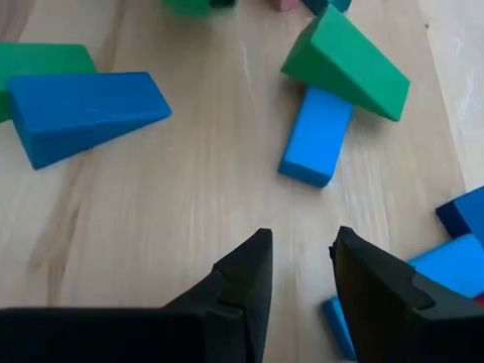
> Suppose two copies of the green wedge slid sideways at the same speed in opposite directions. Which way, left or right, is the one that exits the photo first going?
Right.
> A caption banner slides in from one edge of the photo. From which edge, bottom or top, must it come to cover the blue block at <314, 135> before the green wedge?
Bottom.
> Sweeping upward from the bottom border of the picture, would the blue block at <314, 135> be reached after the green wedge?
No.
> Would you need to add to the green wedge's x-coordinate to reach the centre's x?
No.
